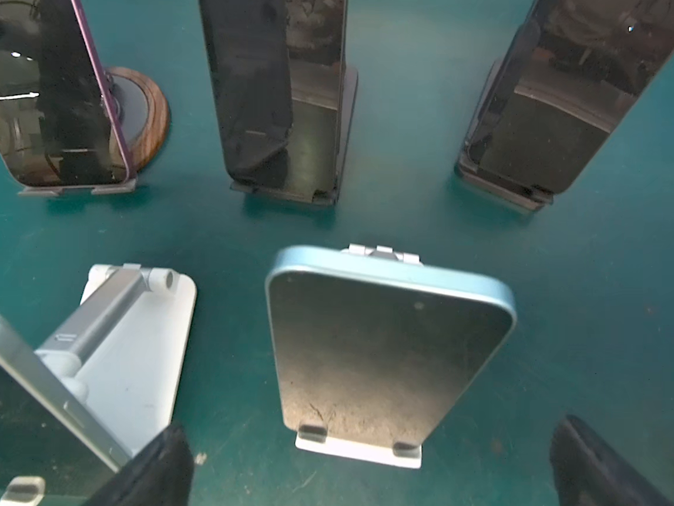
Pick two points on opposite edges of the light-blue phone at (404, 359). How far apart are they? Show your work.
Actual size ≈ 7.1 cm
Edges: (271, 336), (478, 372)
Size in pixels = sqrt((478 - 271)^2 + (372 - 336)^2) = 210 px
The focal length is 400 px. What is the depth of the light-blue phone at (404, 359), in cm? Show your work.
Distance = focal length * actual size / size in pixels = 400 * 7.1 / 210 = 13.5 cm
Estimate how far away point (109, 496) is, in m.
0.073
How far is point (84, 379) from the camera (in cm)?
22.7
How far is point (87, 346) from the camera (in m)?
0.185
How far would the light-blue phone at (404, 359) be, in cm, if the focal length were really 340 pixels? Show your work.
Distance = focal length * actual size / size in pixels = 340 * 7.1 / 210 = 11.5 cm
